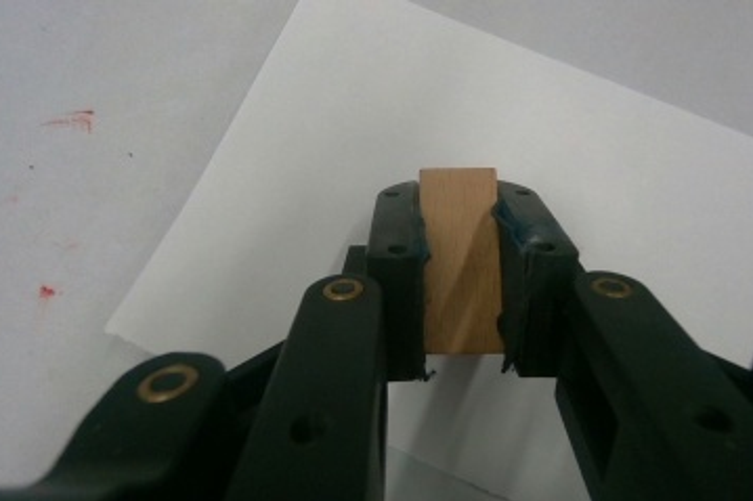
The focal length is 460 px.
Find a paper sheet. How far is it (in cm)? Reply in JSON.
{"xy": [395, 93], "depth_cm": 11.5}
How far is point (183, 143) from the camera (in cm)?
11.3
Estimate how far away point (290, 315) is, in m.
0.106
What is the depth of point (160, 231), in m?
0.109
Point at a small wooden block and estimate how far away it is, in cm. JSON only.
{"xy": [458, 191], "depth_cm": 9.7}
